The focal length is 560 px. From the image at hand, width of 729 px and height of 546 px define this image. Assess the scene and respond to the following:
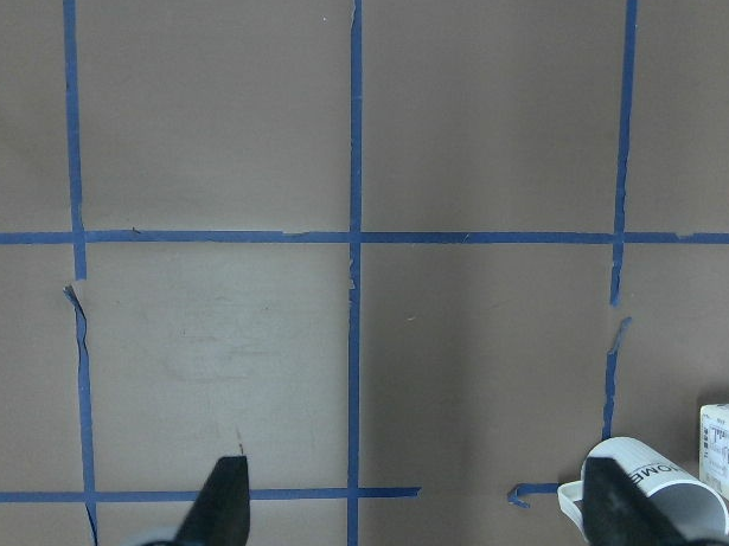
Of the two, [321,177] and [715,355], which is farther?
[715,355]

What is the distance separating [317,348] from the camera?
1.631 ft

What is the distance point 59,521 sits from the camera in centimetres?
50.7

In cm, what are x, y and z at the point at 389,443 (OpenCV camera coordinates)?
(2.3, 15.8, 51.3)

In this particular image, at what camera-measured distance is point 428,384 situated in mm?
508

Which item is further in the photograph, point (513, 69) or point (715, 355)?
point (715, 355)

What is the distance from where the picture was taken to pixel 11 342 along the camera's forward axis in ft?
1.60

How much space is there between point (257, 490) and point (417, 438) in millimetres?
154

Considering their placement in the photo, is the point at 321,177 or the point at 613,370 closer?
the point at 321,177

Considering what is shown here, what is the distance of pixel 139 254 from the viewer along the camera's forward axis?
480 mm

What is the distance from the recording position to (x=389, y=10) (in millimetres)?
456

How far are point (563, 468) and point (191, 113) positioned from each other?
46.6cm

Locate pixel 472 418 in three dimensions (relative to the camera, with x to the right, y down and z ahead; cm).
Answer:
(10.1, 13.6, 51.6)

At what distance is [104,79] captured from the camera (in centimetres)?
45.7

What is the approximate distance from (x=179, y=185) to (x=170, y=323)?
12.1 centimetres

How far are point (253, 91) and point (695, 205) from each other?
402 mm

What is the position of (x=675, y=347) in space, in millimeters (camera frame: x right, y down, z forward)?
(292, 70, 516)

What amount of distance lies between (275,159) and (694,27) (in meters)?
0.38

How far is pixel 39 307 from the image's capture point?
483 millimetres

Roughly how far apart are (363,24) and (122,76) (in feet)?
0.66

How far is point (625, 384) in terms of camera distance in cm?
51.9
